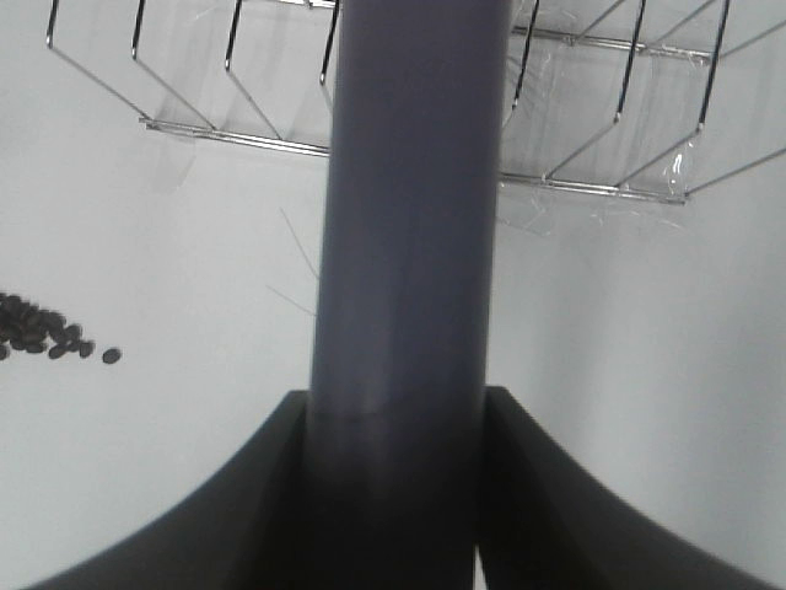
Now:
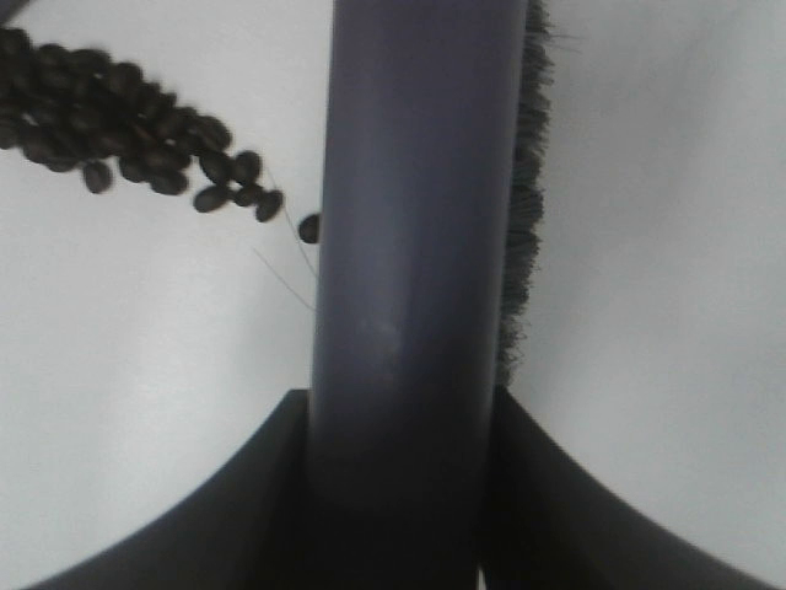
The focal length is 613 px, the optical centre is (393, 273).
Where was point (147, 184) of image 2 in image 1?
[25, 352]
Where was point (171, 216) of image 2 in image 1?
[38, 366]
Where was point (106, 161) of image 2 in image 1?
[5, 343]
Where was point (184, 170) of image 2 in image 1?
[41, 341]
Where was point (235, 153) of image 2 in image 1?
[65, 328]
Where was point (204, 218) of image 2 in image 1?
[54, 363]
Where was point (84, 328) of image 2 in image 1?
[0, 434]
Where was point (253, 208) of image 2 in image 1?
[78, 353]
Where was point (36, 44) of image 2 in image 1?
out of view
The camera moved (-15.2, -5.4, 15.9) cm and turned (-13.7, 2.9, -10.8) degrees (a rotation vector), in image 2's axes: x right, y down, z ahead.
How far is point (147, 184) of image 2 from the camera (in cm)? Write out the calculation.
Match in image 1: (25, 352)
Lens distortion: small
With the camera's turn undone = (25, 352) rotated by (13.7, -2.9, 10.8) degrees = (-18, 129)
Shift in x = -18 − 147 = -165 px
Pixels from centre = -18 − 393 = -411 px
Depth = (focal length × move right − pixels from centre × move ahead) ÷ shift = (613 × (-15.2) − (-411) × 15.9) ÷ (-165) = (-9317.6 − (-6534.9)) ÷ (-165) = -2782.7 ÷ (-165) = 16.9 cm
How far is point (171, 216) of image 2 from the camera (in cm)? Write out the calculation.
Match in image 1: (38, 366)
Lens distortion: small
With the camera's turn undone = (38, 366) rotated by (13.7, -2.9, 10.8) degrees = (-4, 146)
Shift in x = -4 − 171 = -175 px
Pixels from centre = -4 − 393 = -397 px
Depth = (focal length × move right − pixels from centre × move ahead) ÷ shift = (613 × (-15.2) − (-397) × 15.9) ÷ (-175) = (-9317.6 − (-6312.3)) ÷ (-175) = -3005.3 ÷ (-175) = 17.2 cm
